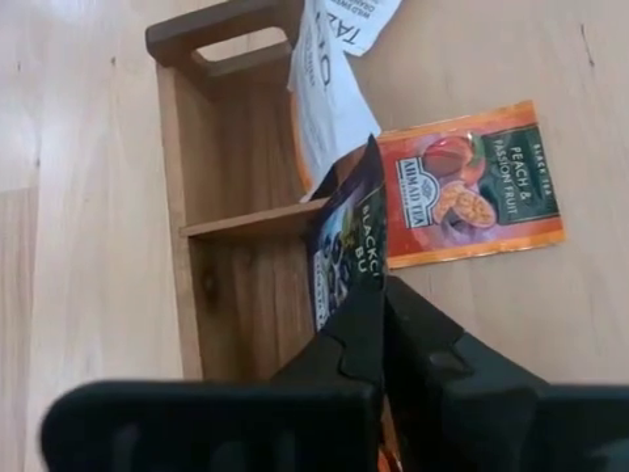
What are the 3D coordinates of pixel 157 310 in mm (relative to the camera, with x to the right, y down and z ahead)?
(-80, 38, 221)

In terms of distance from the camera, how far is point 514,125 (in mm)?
189

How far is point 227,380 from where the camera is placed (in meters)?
0.175

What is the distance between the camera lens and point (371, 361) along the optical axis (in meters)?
0.066

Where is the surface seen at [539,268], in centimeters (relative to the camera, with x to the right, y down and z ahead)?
(9.7, 1.4, 17.9)

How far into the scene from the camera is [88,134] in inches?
9.88

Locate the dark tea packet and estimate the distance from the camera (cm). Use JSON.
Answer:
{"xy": [347, 256], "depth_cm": 13.1}

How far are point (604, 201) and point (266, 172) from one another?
0.153m

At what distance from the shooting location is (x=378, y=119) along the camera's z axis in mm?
207

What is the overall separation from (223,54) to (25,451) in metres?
0.236

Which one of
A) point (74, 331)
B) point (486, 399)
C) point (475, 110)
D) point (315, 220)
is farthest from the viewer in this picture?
point (74, 331)

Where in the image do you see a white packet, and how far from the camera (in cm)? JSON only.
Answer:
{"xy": [329, 92], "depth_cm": 13.6}

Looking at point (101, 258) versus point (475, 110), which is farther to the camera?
point (101, 258)

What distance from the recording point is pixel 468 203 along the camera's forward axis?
187 millimetres

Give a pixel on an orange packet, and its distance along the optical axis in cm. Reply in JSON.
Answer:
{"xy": [473, 185], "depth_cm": 18.8}

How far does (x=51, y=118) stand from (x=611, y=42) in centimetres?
30.4

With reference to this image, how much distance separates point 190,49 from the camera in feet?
0.576

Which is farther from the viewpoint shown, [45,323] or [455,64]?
[45,323]

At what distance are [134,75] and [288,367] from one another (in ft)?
0.788

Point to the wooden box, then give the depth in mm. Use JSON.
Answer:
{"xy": [211, 236], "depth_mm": 174}

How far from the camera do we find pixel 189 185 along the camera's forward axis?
177 mm
